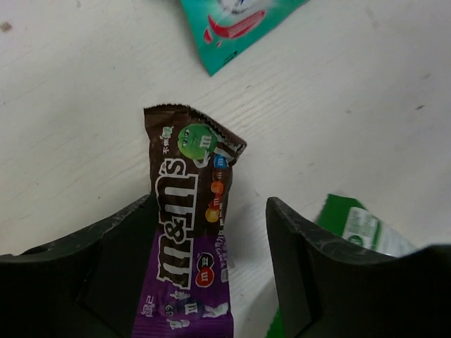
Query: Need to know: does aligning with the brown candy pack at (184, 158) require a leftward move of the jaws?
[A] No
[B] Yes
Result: [B] Yes
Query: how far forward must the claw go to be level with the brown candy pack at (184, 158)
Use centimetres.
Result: 1.7 cm
